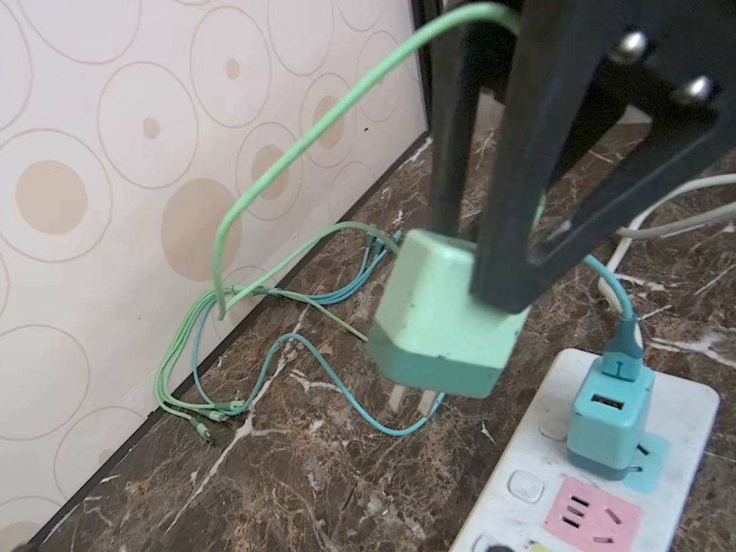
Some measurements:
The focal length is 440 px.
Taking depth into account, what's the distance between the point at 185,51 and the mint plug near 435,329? Approx. 39.3 cm.
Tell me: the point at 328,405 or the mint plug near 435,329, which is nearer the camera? The mint plug near 435,329.
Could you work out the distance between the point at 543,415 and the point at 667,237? Approx. 21.6 cm.
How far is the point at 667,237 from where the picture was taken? Approx. 42.9 cm.
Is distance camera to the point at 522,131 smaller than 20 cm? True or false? True.
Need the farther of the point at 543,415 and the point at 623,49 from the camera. The point at 543,415.
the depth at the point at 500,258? Approx. 13.5 cm.
